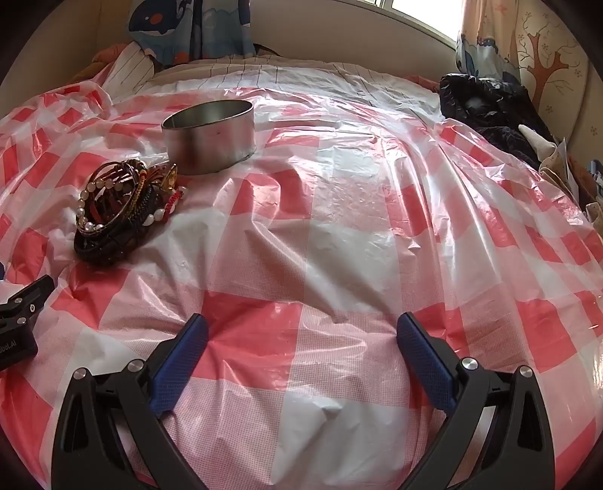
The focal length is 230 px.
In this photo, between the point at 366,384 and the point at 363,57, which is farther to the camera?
the point at 363,57

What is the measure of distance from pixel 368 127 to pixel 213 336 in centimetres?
30.5

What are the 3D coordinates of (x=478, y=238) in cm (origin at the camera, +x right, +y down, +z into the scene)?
(11.7, -1.0, 12.2)

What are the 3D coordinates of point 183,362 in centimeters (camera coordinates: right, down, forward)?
(-4.8, 4.4, 7.7)

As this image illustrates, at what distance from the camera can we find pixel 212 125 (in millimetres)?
163

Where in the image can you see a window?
(417, 15)

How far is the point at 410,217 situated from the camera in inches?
6.08

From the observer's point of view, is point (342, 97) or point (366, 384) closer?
point (366, 384)

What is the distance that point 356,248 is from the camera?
13.3cm

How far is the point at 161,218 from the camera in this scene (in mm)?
137

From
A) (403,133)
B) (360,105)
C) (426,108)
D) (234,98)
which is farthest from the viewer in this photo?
(426,108)

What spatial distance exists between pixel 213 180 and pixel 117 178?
0.085 m

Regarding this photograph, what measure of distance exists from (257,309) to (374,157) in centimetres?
18.5

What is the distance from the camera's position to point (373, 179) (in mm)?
183

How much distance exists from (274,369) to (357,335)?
4.1 centimetres

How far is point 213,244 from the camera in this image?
0.131 metres

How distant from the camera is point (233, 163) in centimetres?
20.0

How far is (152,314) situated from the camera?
9.8cm
